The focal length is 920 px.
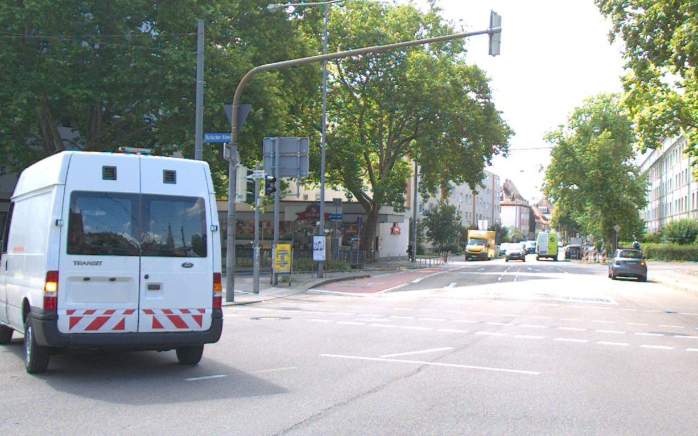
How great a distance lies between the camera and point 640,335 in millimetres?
14734

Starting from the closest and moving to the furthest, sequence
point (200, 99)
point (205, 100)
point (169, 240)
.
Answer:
1. point (169, 240)
2. point (200, 99)
3. point (205, 100)

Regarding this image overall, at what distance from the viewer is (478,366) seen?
10.8m

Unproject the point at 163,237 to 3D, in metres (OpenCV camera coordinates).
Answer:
(-2.42, 0.24, 12.15)

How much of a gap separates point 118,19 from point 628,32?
71.0 ft

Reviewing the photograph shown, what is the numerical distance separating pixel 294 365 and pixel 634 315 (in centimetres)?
1051

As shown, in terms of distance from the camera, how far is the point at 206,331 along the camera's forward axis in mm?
9846

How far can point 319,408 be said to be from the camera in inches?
321

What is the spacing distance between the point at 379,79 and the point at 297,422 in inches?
2074

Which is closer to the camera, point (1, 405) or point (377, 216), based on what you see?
point (1, 405)

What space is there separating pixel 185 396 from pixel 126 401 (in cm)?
54

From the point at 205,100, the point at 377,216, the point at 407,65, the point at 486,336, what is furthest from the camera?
the point at 377,216

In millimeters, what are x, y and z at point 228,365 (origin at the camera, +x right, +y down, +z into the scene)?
(-1366, 1601, 10539)

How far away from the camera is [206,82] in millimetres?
37486

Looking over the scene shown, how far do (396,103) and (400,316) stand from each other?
40838mm

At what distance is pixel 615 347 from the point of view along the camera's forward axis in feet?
42.6

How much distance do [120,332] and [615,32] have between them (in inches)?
1107

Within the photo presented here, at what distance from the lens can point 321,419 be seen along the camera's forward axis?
7660mm

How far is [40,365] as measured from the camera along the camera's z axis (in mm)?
9572

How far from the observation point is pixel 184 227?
10668 millimetres

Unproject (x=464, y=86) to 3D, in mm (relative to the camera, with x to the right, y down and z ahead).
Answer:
(7460, -8124, 59076)

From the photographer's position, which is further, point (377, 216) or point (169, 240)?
point (377, 216)

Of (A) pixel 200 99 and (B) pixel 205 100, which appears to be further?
(B) pixel 205 100
